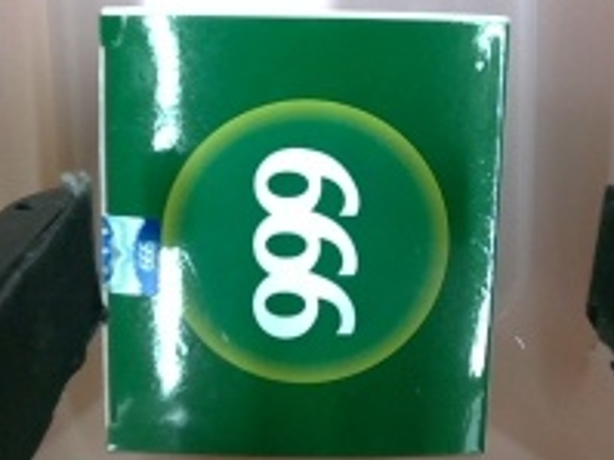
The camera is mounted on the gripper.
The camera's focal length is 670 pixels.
Question: At what distance from the camera does point (461, 427) appear? Give it in millimeters. A rough figure will do.
Answer: about 134 millimeters

Question: How far away from the viewer does point (569, 186) sit? Give it in millimeters. A rough figure will do.
Answer: about 205 millimeters

Question: Does point (377, 418) appear deeper in the image than point (575, 297)? Return a boolean.
Answer: false

